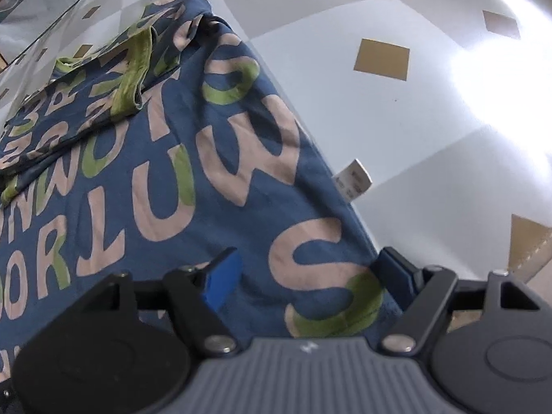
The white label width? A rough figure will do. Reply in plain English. The white label is approximately 20 millimetres in width.
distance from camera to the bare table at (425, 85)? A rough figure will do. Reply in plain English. From the viewpoint of this photo, the bare table is 218 millimetres away.
